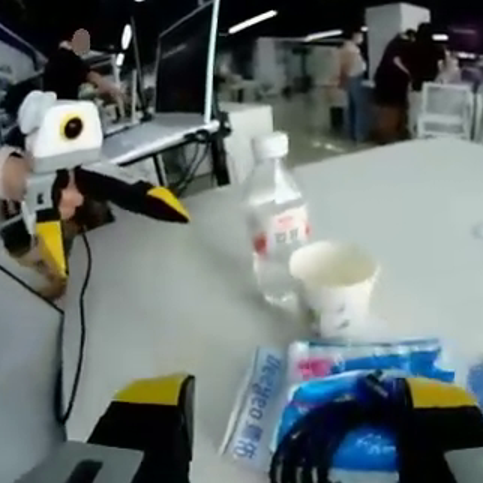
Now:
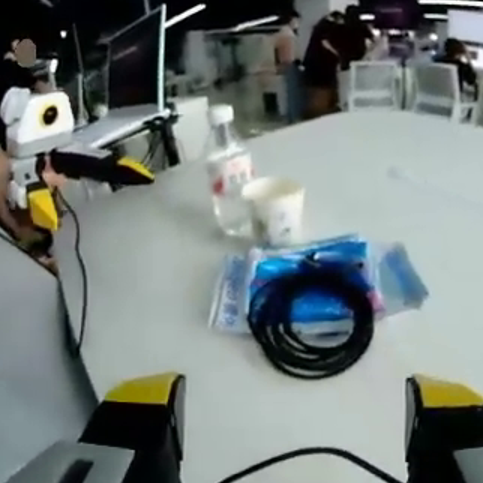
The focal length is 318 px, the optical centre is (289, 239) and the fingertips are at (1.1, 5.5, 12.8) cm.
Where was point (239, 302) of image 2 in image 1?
[265, 425]
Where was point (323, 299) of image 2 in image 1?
[378, 440]
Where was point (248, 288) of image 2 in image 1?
[278, 417]
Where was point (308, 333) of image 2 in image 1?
out of view
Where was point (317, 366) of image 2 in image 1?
out of view
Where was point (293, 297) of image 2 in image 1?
[339, 438]
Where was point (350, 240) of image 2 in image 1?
[428, 349]
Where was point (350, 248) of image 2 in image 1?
[425, 362]
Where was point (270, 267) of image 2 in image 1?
[315, 390]
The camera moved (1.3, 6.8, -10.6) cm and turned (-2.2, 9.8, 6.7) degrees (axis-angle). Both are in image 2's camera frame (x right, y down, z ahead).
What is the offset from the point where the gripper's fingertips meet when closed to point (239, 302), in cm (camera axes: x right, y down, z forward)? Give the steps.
In image 1: (265, 425)
Lens distortion: too large to triangulate
Estimated depth ≈ 30.8 cm
Right of the camera ≈ -5.0 cm
Down from the camera ≈ 6.2 cm
Offset = (right, down, depth) - fingertips = (-5.0, 6.2, 30.8) - (1.1, 5.5, 12.8) = (-6.1, 0.7, 18.0) cm
Between the fingers? no
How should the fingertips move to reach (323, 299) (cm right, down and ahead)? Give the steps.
In image 1: (378, 440)
Lens distortion: too large to triangulate
Estimated depth ≈ 29.8 cm
Right of the camera = (x - centre x) * depth / focal length = (323 - 289) * 29.8 / 318 = 3.2 cm
Down from the camera = (y - centre y) * depth / focal length = (299 - 239) * 29.8 / 318 = 5.6 cm
Offset = (right, down, depth) - fingertips = (3.2, 5.6, 29.8) - (1.1, 5.5, 12.8) = (2.1, 0.1, 17.0) cm
Between the fingers? no
